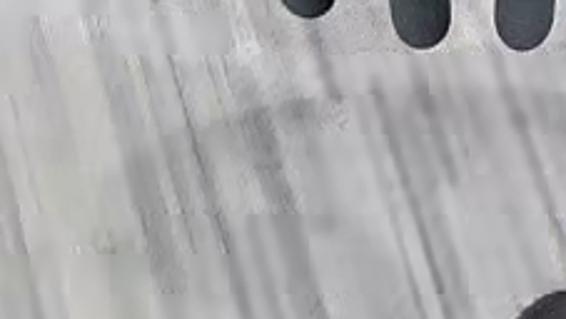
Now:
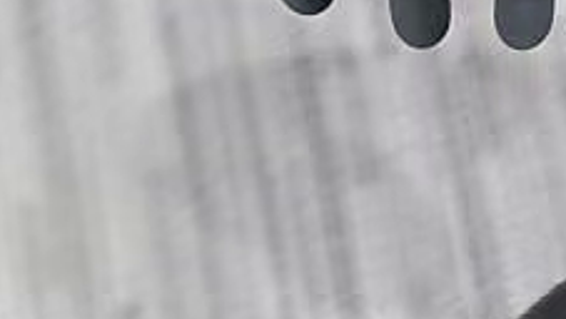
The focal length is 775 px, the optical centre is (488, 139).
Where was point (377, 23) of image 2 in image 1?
[324, 71]
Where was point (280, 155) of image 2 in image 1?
[239, 212]
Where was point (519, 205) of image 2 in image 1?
[480, 236]
